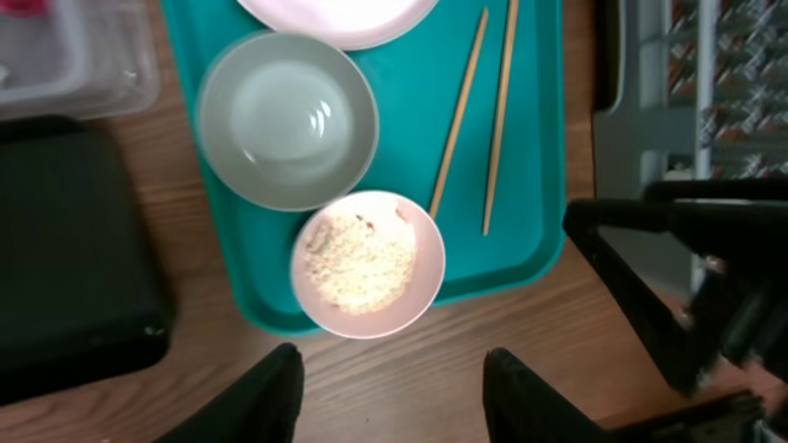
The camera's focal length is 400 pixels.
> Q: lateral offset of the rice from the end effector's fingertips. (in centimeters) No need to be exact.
left: 3 cm
